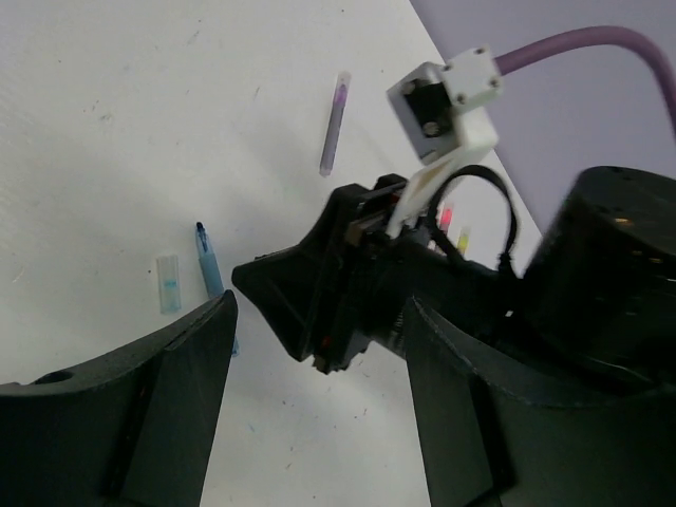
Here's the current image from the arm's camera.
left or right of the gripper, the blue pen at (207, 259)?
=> That's left.
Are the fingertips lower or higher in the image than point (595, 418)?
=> In the image, the fingertips appear higher than point (595, 418).
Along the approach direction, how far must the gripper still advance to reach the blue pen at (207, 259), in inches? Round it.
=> Roughly 4 inches ahead of the tips.
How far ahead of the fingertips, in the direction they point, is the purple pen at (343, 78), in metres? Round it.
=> 0.35 metres more.
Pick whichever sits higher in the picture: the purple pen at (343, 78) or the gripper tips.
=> In the picture, the purple pen at (343, 78) appears higher than the gripper tips.
